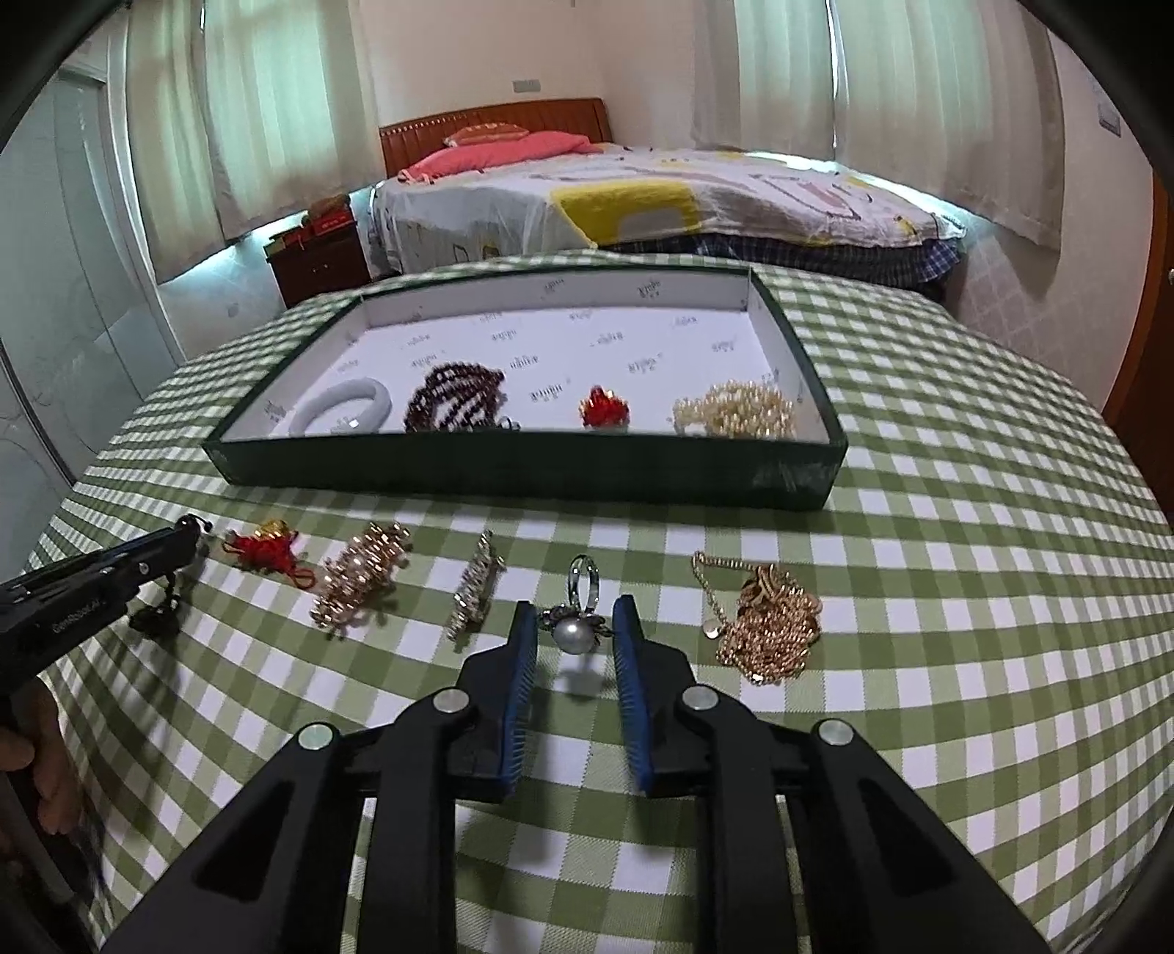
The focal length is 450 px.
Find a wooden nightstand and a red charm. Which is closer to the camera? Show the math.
Wooden nightstand: pixel (332, 263), depth ≈ 167.3 cm
Red charm: pixel (601, 409), depth ≈ 20.5 cm
Comparison: 20.5 < 167.3
Answer: red charm
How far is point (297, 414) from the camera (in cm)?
24.7
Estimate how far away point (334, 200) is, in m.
1.559
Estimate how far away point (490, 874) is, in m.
0.090
